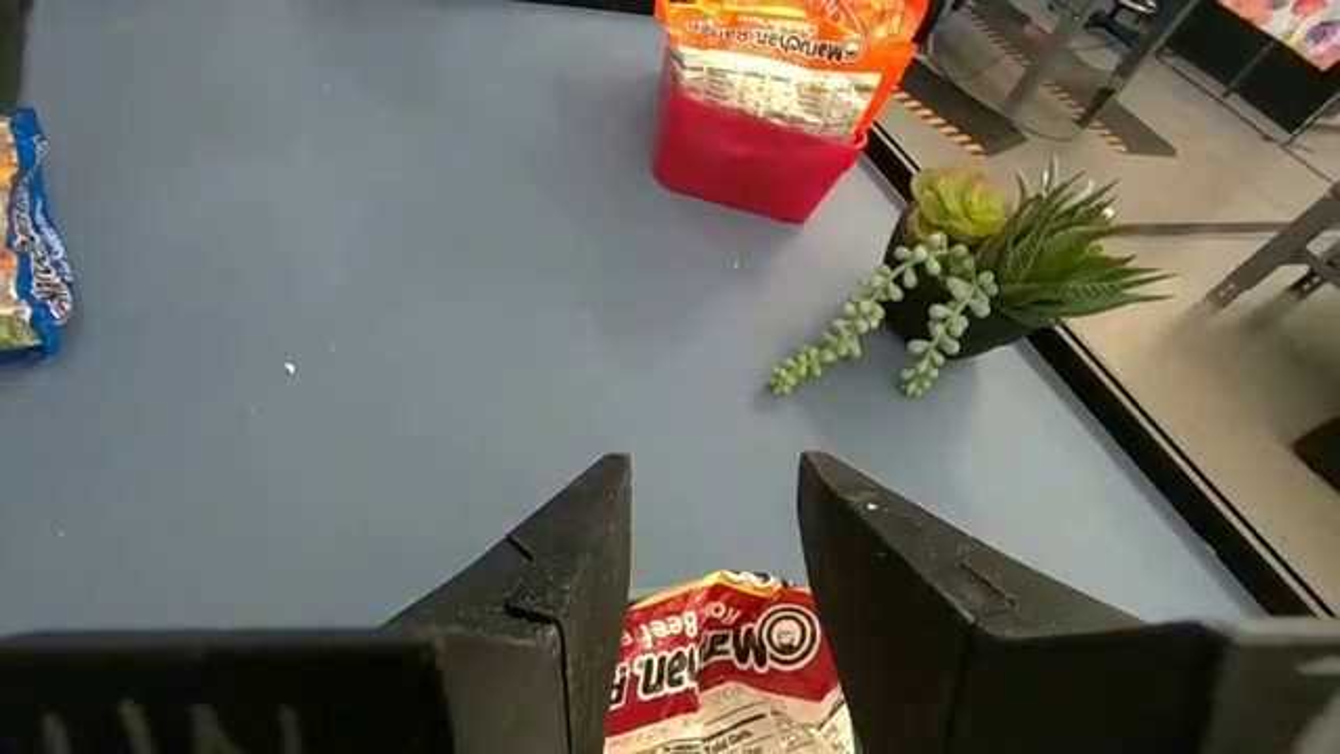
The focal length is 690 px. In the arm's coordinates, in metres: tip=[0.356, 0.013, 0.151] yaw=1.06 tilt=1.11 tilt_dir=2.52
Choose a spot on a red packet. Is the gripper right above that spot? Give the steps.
Red packet: pixel (721, 671)
Going straight down, the gripper lands at: (654, 623)
Error right in the image ≈ 0.020 m
Error up in the image ≈ -0.004 m
Image right, in the arm's axes = (cos(yaw), sin(yaw)) = (cos(1.06), sin(1.06)) = (0.489, 0.872)
Image up, in the arm's axes = (-sin(yaw), cos(yaw)) = (-0.872, 0.489)
Move = error right × image right + error up × image up = 0.020 × (0.489, 0.872) + (-0.004) × (-0.872, 0.489) = (0.013, 0.015) m
Goal = tip + move = (0.356, 0.013) + (0.013, 0.015) = (0.369, 0.028) m
Distance to move = √(0.013² + 0.015²) = 0.01985 m
Lined up (within 0.02 m)? 0.01985 < 0.02, so yes
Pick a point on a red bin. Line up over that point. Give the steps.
Red bin: pixel (758, 153)
Going straight down, the gripper lands at: (654, 623)
Error right in the image ≈ 0.073 m
Error up in the image ≈ 0.317 m
Image right, in the arm's axes = (cos(yaw), sin(yaw)) = (cos(1.06), sin(1.06)) = (0.489, 0.872)
Image up, in the arm's axes = (-sin(yaw), cos(yaw)) = (-0.872, 0.489)
Move = error right × image right + error up × image up = 0.073 × (0.489, 0.872) + 0.317 × (-0.872, 0.489) = (-0.241, 0.219) m
Goal = tip + move = (0.356, 0.013) + (-0.241, 0.219) = (0.115, 0.232) m
Distance to move = √((-0.241)² + 0.219²) = 0.326 m
Lined up already (within 0.02 m)? 0.326 ≥ 0.02, so no
